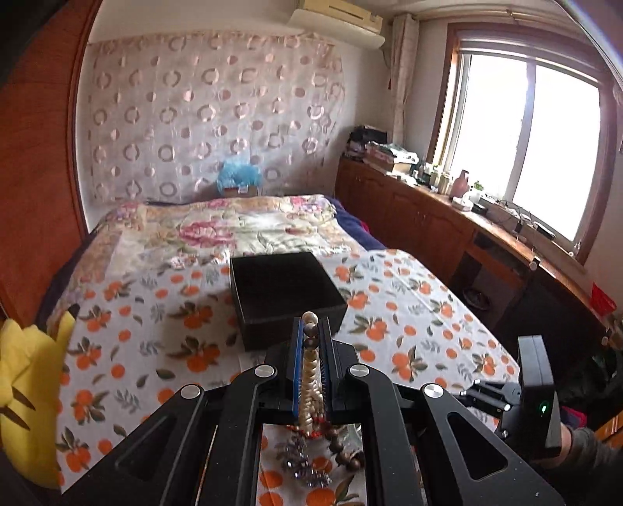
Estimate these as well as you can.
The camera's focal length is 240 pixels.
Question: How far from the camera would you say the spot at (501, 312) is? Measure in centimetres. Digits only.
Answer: 126.8

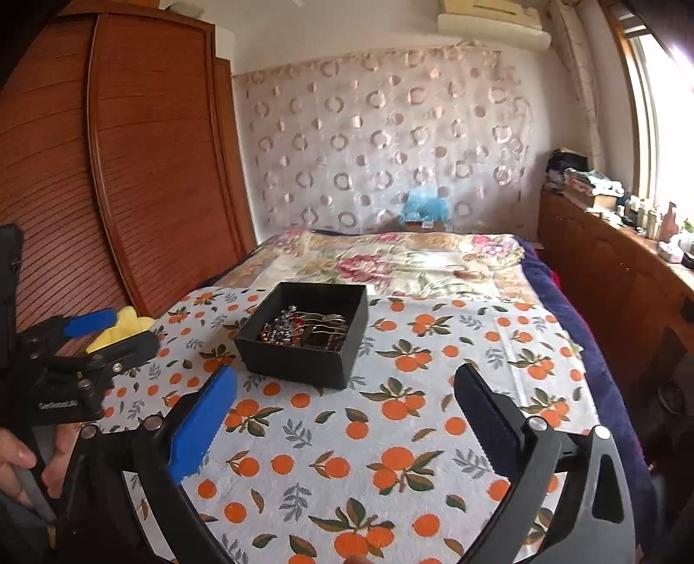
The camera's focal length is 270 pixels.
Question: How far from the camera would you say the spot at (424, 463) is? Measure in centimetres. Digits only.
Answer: 18.9

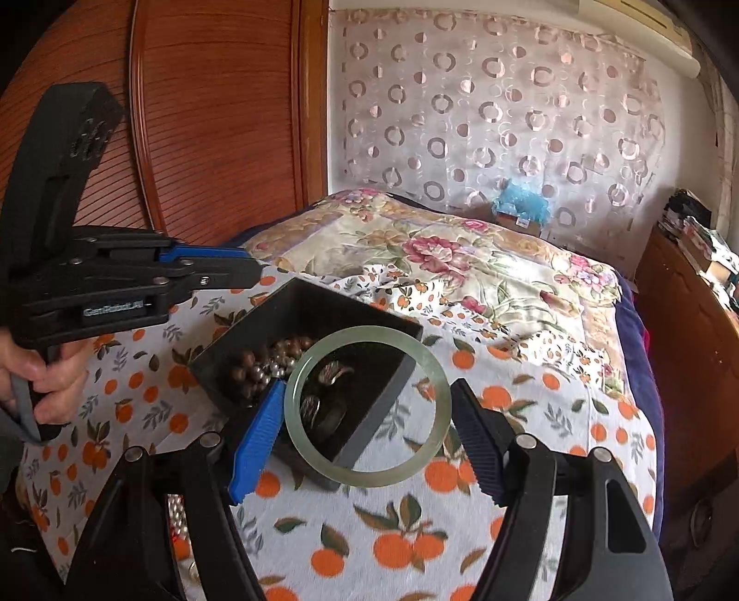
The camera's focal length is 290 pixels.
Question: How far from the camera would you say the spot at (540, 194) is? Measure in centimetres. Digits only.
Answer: 150.2

